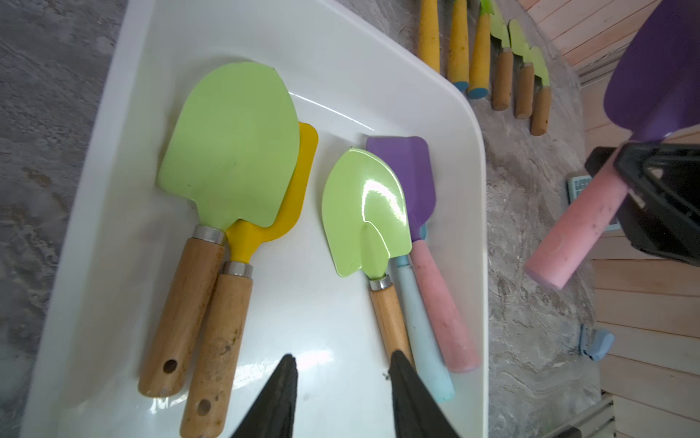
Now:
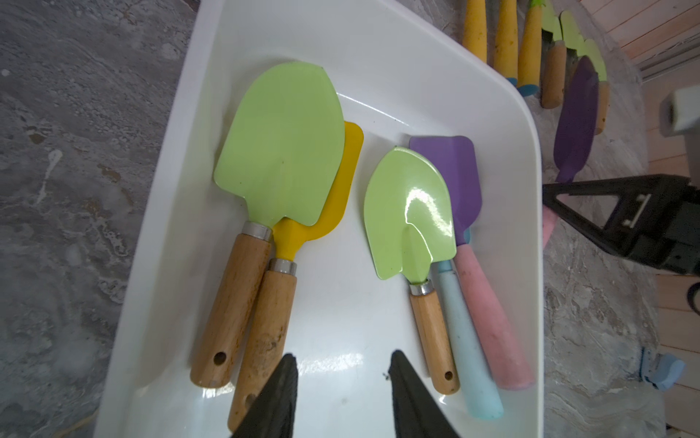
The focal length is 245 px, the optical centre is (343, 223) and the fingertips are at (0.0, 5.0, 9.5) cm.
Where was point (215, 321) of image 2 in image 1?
[164, 329]
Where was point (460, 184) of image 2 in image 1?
[416, 183]
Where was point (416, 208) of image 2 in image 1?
[373, 206]
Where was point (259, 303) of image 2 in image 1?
[212, 307]
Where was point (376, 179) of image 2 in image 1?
[333, 179]
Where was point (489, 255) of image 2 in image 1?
[442, 249]
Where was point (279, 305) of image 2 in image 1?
[234, 308]
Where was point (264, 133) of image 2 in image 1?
[212, 133]
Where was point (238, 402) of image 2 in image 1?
[190, 409]
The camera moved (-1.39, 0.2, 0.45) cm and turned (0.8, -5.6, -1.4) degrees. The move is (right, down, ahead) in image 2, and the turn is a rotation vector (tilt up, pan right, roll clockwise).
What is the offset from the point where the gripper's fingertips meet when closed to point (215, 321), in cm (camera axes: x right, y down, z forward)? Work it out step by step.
Match in image 1: (164, 329)
Lens distortion: small
With the camera's turn undone = (164, 329) rotated by (-0.8, 5.6, 1.4) degrees = (195, 322)
Parallax in x = 195 - 215 = -20 px
Pixels from centre = 195 - 343 = -148 px
Depth = (focal length * move right - pixels from centre * move ahead) / parallax = (245 * (-1.39) - (-148) * 0.45) / (-20) = (-340.55 - (-66.6)) / (-20) = -273.95 / (-20) = 13.7 cm
Right of the camera ~ -7.2 cm
Down from the camera ~ 5.1 cm
From the fingertips = (right, down, depth) - fingertips = (-7.2, 5.1, 13.7) - (0.0, 5.0, 9.5) = (-7.2, 0.1, 4.2) cm
Between the fingers? no
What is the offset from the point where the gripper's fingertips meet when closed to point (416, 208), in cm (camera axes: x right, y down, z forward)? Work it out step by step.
Match in image 1: (373, 206)
Lens distortion: small
With the camera's turn undone = (373, 206) rotated by (-0.8, 5.6, 1.4) degrees = (398, 210)
Parallax in x = 398 - 416 = -18 px
Pixels from centre = 398 - 343 = 55 px
Depth = (focal length * move right - pixels from centre * move ahead) / parallax = (245 * (-1.39) - 55 * 0.45) / (-18) = (-340.55 - 24.75) / (-18) = -365.3 / (-18) = 20.3 cm
Right of the camera = (x - centre x) * depth / focal length = (416 - 343) * 20.3 / 245 = 6.0 cm
Down from the camera = (y - centre y) * depth / focal length = (208 - 223) * 20.3 / 245 = -1.2 cm
From the fingertips = (right, down, depth) - fingertips = (6.0, -1.2, 20.3) - (0.0, 5.0, 9.5) = (6.0, -6.2, 10.8) cm
Between the fingers? no
